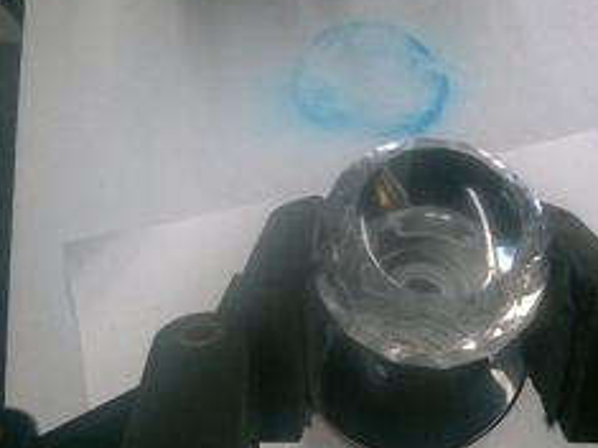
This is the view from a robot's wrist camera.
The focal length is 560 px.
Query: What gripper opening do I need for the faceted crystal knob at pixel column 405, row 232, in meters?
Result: 0.033 meters.
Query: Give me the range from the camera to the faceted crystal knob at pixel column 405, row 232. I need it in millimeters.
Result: 85 millimeters.
